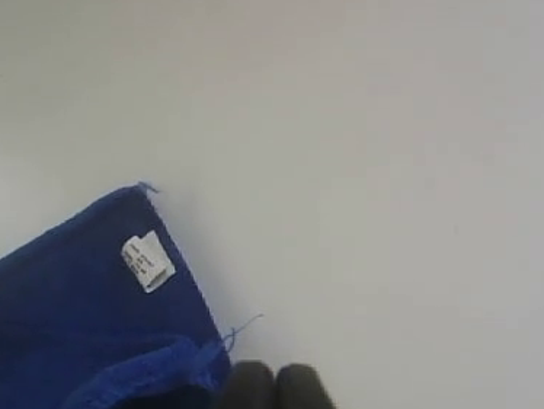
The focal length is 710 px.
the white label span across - 17 mm.
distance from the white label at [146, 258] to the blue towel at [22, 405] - 85 mm.
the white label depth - 338 mm.
